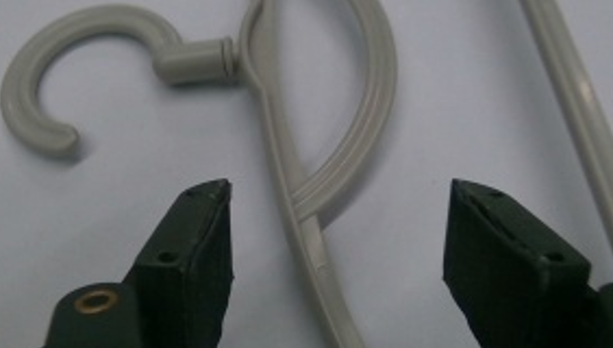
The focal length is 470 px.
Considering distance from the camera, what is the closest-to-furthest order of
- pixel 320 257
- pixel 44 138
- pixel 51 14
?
pixel 320 257 < pixel 44 138 < pixel 51 14

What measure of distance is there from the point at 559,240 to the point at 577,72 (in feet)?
0.325

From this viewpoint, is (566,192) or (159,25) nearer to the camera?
(566,192)

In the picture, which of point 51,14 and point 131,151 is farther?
point 51,14

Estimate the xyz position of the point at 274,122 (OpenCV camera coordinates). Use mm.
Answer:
(-10, -16, 152)

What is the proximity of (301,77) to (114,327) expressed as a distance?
0.122 metres

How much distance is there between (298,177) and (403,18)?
0.261ft

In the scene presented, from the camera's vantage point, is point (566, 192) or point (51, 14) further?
point (51, 14)

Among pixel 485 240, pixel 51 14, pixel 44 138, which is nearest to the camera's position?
pixel 485 240

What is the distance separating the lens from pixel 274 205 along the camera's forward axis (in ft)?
0.480

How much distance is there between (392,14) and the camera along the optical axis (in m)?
0.182

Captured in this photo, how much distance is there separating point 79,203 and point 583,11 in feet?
0.640

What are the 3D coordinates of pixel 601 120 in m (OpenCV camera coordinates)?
(0.089, -0.016, 0.146)

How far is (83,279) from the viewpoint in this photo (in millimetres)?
134

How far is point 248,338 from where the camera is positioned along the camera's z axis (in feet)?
0.421

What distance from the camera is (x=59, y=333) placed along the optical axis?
0.059m

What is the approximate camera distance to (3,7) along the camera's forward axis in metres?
0.181

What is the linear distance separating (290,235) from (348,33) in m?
0.084

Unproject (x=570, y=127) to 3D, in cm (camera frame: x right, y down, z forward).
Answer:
(8.2, -1.4, 14.9)

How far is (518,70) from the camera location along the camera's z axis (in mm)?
171

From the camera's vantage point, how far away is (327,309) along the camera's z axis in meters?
0.125

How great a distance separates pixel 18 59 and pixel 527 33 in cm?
18.6

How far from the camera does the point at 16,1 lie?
183 millimetres
